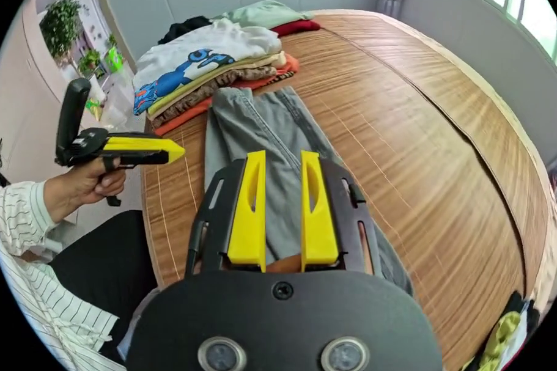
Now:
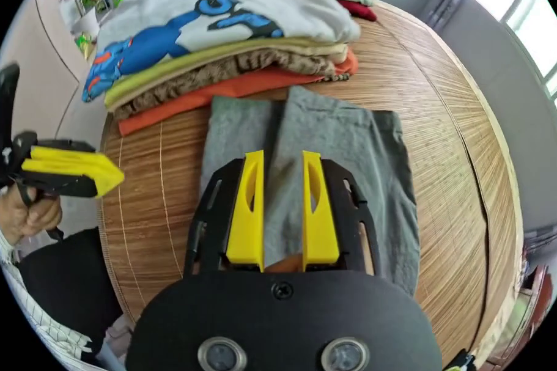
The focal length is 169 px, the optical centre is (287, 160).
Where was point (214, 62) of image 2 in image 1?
[204, 84]
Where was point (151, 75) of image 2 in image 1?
[173, 95]
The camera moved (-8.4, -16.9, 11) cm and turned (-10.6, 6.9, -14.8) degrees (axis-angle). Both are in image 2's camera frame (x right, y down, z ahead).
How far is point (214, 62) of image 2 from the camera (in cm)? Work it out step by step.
In image 1: (204, 84)
Lens distortion: too large to triangulate
Depth by eye ≈ 17.6 cm
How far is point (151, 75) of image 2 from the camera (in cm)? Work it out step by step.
In image 1: (173, 95)
Lens distortion: too large to triangulate
Depth by eye ≈ 14.0 cm
